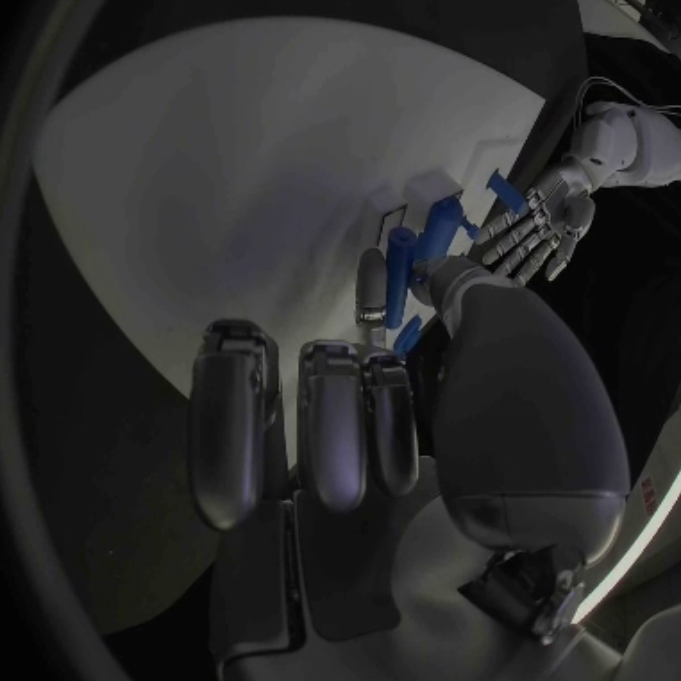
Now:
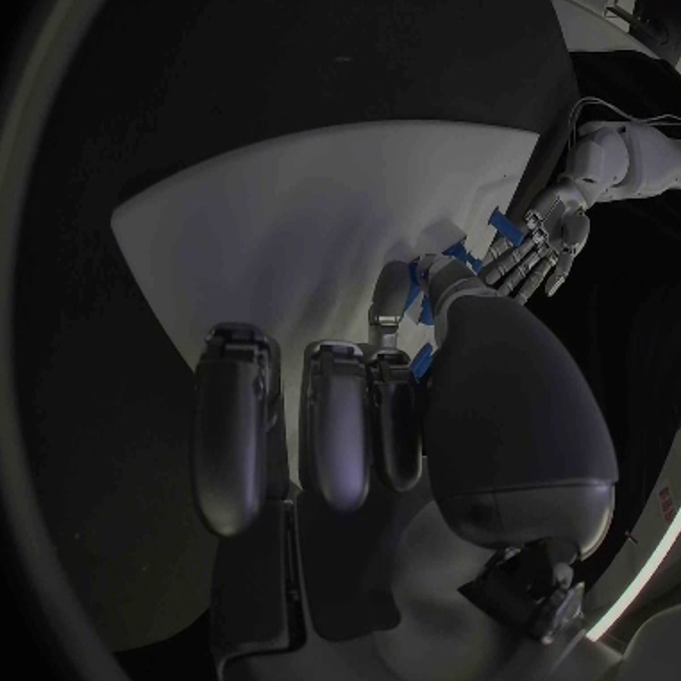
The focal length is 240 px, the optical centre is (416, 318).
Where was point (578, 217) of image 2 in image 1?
[582, 199]
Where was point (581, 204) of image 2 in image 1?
[586, 187]
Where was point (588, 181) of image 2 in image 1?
[596, 162]
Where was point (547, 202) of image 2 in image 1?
[550, 181]
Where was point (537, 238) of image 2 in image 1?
[538, 219]
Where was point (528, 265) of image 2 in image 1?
[527, 247]
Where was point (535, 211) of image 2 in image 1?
[537, 190]
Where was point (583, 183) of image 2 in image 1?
[590, 163]
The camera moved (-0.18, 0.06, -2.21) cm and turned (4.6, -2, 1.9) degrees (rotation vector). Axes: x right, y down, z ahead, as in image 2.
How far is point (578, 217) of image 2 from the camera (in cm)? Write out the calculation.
Same point in image 1: (582, 199)
Lens distortion: too large to triangulate
Depth ≈ 30.8 cm
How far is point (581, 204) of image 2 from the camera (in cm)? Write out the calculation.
Same point in image 1: (586, 187)
Lens distortion: too large to triangulate
Depth ≈ 31.6 cm
